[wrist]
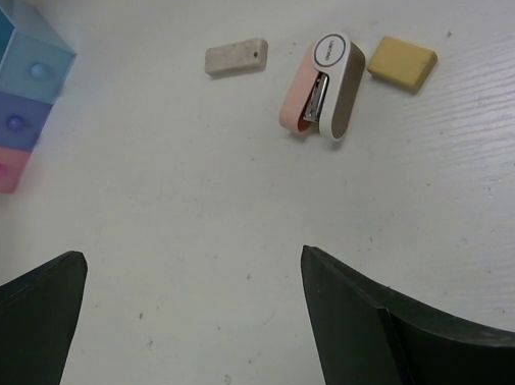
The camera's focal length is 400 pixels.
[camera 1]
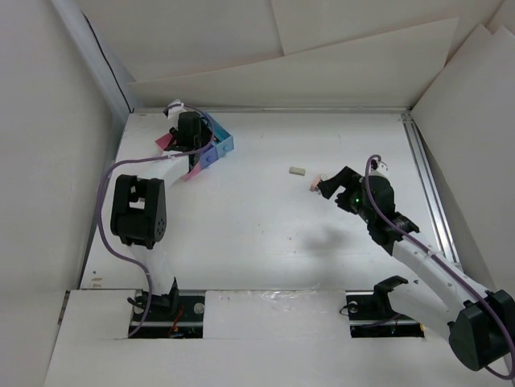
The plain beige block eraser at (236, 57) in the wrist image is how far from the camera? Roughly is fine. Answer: approx. 31 cm
